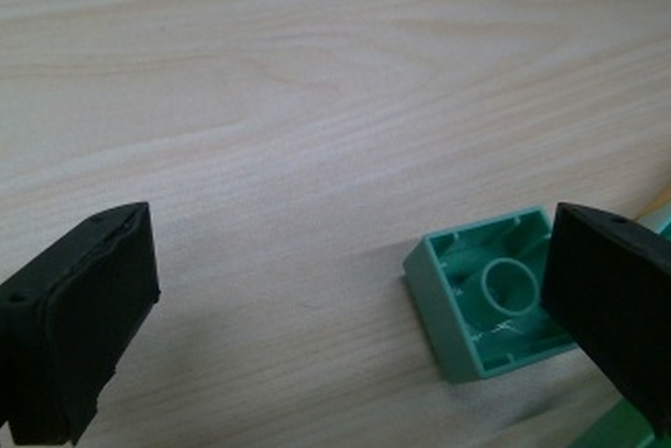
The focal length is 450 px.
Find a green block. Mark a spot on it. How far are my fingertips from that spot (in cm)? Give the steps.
Where the fingertips would meet: pixel (349, 230), depth ≈ 11.4 cm
Green block: pixel (519, 339), depth ≈ 10.6 cm
Ahead = object depth - fingertip depth = 10.6 - 11.4 = -0.8 cm
Right of the fingertips ≈ 4.0 cm
Down from the fingertips ≈ 2.6 cm
Distance = √(ahead² + right² + down²) = √((-0.8)² + 4.0² + 2.6²) = 4.8 cm
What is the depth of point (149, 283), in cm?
9.0
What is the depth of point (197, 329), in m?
0.110
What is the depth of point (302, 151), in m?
0.135
